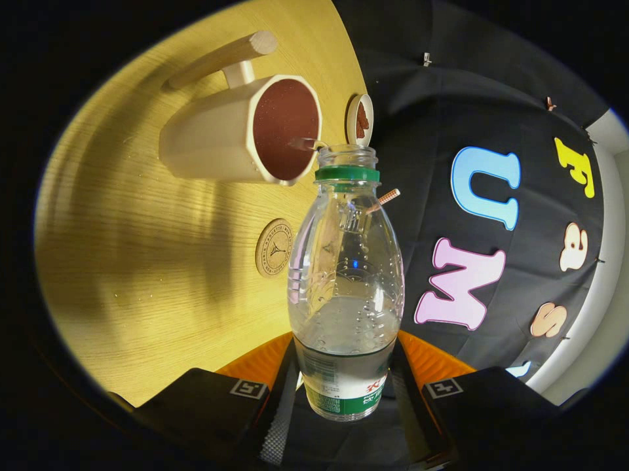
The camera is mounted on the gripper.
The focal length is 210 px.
> Could you figure out which of the coaster seen at (274,248) and the cup seen at (243,131) is farther away?
The coaster
> What's the distance from my viewpoint to point (299,346) in centimeters?
Approx. 10.1 centimetres
> How far is the bottle seen at (345,281) from me, looking through this camera in centimeters?
Approx. 8.8 centimetres
